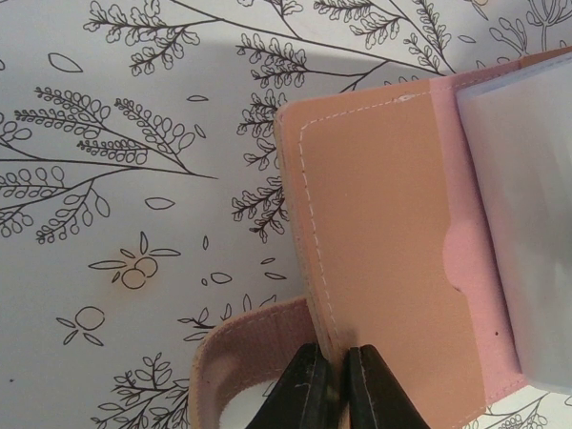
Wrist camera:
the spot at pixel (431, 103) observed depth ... 12 centimeters
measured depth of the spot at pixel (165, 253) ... 10 centimeters
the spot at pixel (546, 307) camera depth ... 11 centimeters
